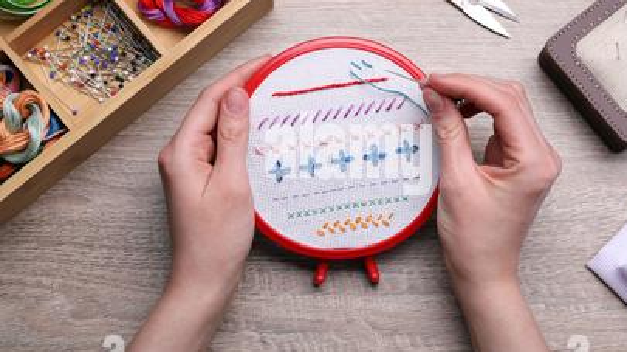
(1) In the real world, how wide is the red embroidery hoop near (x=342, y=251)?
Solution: Around 4.7 inches.
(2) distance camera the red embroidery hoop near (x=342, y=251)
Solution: Around 27.0 inches.
